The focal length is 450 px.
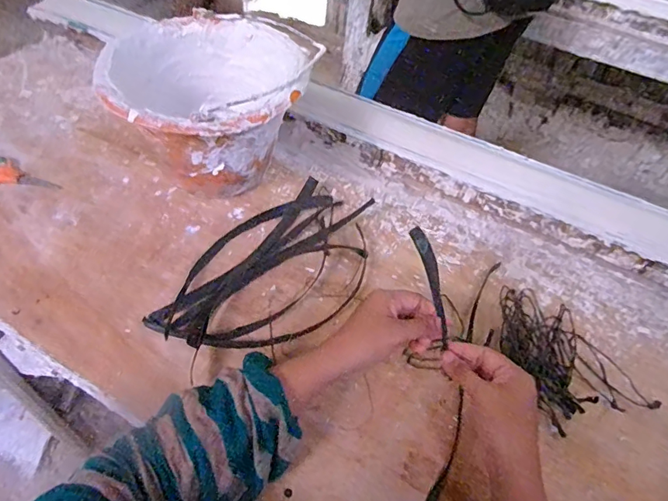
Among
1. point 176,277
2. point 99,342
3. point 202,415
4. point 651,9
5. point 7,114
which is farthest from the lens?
point 651,9

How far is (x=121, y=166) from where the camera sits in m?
0.650

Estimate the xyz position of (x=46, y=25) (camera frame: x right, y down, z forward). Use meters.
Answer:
(-0.576, -0.450, 0.863)

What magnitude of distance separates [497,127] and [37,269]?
226.6 centimetres

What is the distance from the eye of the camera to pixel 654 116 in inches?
84.44

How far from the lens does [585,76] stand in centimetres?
222.4

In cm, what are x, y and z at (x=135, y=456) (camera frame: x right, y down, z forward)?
(-16.3, 16.8, 35.7)

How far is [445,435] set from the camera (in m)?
0.463

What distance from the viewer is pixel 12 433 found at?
3.720 ft

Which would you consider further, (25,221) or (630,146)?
(630,146)

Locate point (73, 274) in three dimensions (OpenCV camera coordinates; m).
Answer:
(-0.310, 0.028, 0.515)

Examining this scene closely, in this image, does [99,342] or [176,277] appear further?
[176,277]

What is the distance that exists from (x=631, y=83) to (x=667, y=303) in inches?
78.02

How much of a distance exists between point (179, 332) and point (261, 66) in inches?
15.02

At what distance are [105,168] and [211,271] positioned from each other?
25.2 centimetres

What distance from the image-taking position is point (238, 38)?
623mm

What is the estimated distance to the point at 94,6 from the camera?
882 mm

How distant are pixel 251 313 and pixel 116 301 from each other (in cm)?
15.6

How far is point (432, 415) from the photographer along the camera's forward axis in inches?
18.74

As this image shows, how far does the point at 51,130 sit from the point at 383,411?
64.7cm

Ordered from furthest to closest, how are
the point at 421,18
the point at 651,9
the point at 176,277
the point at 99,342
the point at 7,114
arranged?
1. the point at 651,9
2. the point at 421,18
3. the point at 7,114
4. the point at 176,277
5. the point at 99,342

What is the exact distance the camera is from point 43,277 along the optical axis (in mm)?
506
